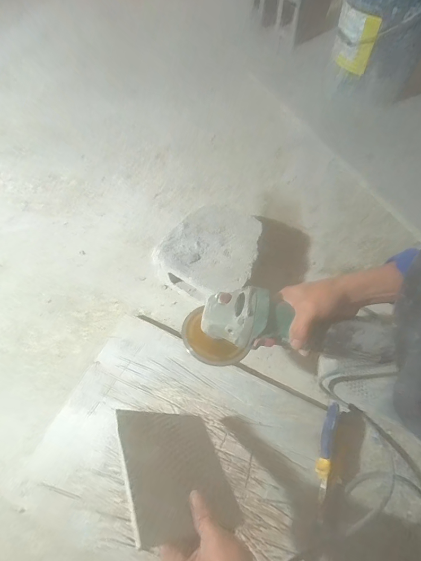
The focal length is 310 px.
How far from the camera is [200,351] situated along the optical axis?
1.489 ft

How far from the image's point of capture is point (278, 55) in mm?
1128

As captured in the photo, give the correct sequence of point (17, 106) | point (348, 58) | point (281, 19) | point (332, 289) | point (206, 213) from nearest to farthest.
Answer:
point (332, 289), point (206, 213), point (348, 58), point (17, 106), point (281, 19)

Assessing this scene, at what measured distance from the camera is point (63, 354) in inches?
23.64

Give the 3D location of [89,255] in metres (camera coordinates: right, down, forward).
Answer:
(-0.281, -0.058, 0.724)

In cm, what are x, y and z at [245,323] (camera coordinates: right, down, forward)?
(4.4, 5.4, 39.3)

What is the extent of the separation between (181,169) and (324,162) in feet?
1.259

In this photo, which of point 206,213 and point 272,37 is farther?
point 272,37

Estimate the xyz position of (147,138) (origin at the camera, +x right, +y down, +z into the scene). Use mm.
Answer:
(-191, -432, 949)

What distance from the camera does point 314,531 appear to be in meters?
0.449

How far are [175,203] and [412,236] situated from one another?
56.5 centimetres

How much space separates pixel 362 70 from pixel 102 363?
3.436 feet

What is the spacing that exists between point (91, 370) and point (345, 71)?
1.061 meters

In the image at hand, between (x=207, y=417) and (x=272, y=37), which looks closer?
(x=207, y=417)

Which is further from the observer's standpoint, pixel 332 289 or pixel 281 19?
pixel 281 19

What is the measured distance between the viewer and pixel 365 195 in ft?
2.570

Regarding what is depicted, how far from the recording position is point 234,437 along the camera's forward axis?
1.652 ft

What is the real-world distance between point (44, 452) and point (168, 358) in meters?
0.242

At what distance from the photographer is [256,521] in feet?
1.480

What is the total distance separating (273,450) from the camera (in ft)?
1.618

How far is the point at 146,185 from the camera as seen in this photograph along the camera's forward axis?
83.0 cm

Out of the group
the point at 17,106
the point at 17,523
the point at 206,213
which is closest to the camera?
the point at 17,523

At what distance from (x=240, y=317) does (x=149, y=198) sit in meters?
0.521
